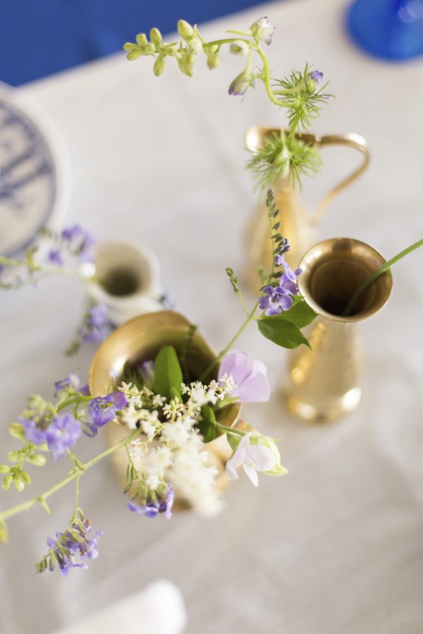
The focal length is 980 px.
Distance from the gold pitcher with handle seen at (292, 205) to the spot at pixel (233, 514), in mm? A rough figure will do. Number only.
207
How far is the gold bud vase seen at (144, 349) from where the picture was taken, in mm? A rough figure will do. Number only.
562
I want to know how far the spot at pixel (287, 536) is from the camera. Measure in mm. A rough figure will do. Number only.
638
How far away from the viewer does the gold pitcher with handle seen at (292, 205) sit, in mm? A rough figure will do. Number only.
636
